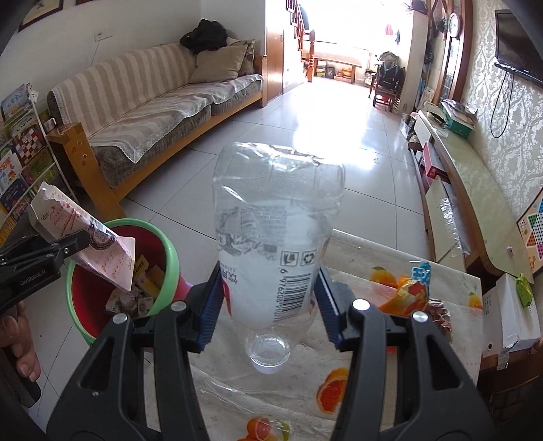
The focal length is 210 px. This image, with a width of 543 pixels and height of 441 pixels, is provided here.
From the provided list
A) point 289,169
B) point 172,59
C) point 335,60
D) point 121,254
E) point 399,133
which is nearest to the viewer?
point 289,169

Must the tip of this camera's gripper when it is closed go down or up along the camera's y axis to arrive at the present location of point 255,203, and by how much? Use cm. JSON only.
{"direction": "up", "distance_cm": 4.0}

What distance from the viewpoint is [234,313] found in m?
0.099

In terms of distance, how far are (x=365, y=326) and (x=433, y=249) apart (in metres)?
1.033

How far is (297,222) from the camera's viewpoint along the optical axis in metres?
0.083

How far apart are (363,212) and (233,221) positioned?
1.059 meters

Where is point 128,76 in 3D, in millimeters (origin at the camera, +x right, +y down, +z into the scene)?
(-1032, -990, 1006)

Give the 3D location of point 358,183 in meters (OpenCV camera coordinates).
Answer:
(0.535, -0.176, 1.183)

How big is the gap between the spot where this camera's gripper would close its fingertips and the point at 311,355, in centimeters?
18.6

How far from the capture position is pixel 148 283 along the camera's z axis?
0.383m

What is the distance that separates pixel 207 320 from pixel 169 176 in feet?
4.326

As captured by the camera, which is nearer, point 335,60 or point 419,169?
point 419,169

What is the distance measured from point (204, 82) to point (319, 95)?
1.694 m

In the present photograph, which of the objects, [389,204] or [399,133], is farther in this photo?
[399,133]

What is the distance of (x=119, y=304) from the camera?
12.98 inches

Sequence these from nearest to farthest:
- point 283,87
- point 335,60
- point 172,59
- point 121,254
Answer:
1. point 121,254
2. point 172,59
3. point 283,87
4. point 335,60

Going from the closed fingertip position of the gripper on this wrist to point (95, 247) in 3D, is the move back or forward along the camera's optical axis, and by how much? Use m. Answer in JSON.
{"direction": "forward", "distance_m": 0.033}

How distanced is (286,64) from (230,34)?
96.1cm

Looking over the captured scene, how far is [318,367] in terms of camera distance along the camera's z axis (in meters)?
0.211

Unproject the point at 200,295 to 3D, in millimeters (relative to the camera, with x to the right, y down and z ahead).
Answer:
(-31, 37, 85)

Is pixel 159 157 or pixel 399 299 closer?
pixel 399 299

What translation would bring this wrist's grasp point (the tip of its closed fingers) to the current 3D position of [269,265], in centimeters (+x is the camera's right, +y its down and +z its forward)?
(-0.1, -1.4, -4.1)

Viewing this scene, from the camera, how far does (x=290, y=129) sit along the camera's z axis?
166.6 centimetres

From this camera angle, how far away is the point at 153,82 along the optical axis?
124.2 cm

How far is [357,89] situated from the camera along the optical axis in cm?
320.2

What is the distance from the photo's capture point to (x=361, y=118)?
201.4cm

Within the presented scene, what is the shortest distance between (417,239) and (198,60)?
88.41 inches
